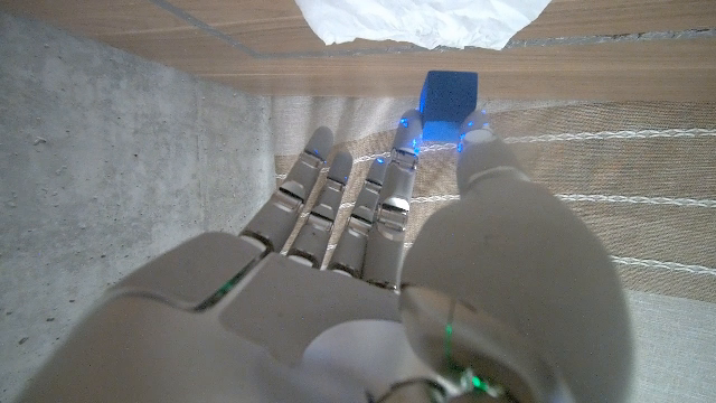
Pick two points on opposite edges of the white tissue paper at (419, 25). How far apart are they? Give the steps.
Actual size ≈ 19.5 cm
Edges: (309, 25), (526, 25)
Size in the image = 526 − 309 = 217 px
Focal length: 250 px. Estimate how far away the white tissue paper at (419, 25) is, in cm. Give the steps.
Distance from the camera = focal length × actual size ÷ size in the image = 250 × 19.5 ÷ 217 = 22.5 cm
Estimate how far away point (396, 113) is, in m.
0.58
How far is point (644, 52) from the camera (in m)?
0.26
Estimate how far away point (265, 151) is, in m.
0.73
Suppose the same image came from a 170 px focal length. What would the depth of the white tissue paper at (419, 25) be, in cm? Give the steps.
Distance from the camera = focal length × actual size ÷ size in the image = 170 × 19.5 ÷ 217 = 15.3 cm
